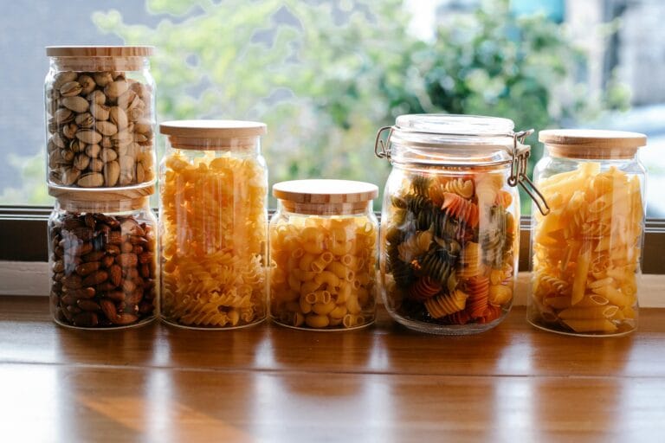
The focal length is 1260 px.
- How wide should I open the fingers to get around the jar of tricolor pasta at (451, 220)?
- roughly 138 mm
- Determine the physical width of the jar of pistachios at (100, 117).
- roughly 91 mm
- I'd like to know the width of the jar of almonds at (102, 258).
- roughly 93 mm
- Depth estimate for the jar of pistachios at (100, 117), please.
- roughly 1058 mm
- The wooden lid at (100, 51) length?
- roughly 90 mm
